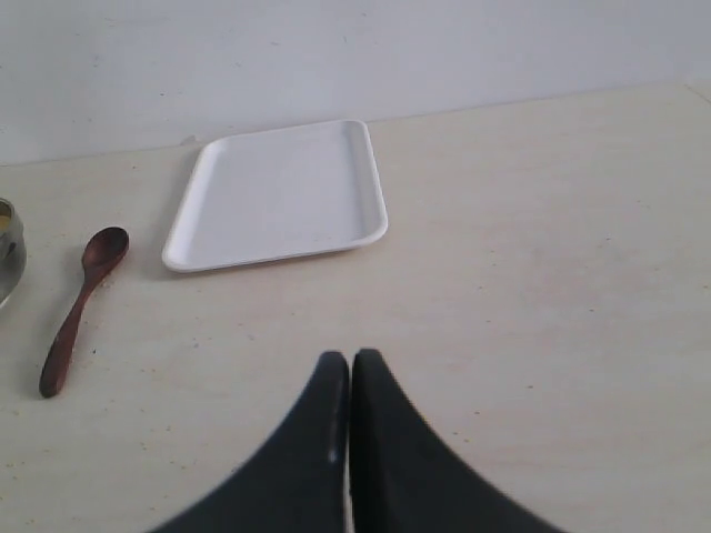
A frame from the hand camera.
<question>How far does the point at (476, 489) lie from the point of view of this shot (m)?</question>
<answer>Around 0.069 metres</answer>
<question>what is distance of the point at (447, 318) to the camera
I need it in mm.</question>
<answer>Around 379 millimetres</answer>
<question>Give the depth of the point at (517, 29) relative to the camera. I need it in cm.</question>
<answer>Around 60.5 centimetres</answer>
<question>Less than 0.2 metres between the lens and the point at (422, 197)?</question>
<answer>No</answer>
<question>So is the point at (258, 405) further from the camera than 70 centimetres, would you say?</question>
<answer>No</answer>
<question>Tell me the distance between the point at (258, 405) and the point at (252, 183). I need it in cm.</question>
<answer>Around 28.8 centimetres</answer>
